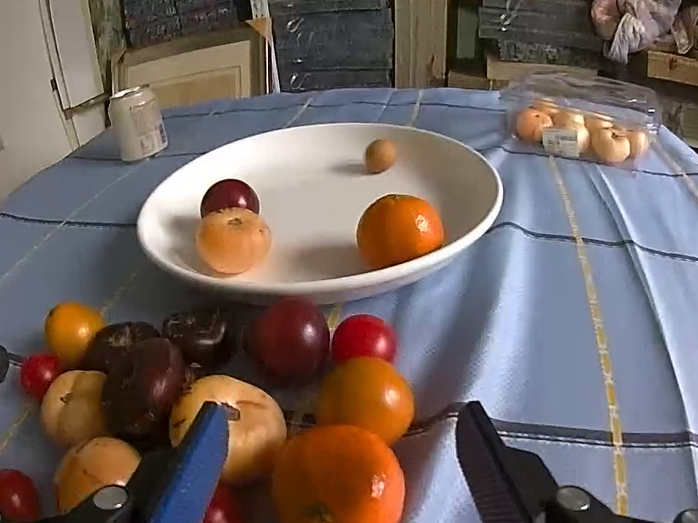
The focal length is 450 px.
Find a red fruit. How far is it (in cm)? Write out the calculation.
Position in the image: (361, 336)
Opposite edges: (332, 339), (395, 337)
Span in pixels = √((395 - 332)² + (339 - 337)²) = 63 px
Actual span ≈ 2.9 cm
Depth = focal length · actual span / span in pixels = 450 · 2.9 / 63 = 20.7 cm
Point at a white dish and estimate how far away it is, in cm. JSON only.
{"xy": [309, 179], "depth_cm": 38.8}
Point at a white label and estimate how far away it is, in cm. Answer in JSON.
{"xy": [560, 142], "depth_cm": 40.6}
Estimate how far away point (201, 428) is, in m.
0.102
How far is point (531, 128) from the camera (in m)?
0.435
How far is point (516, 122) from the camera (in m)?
0.450
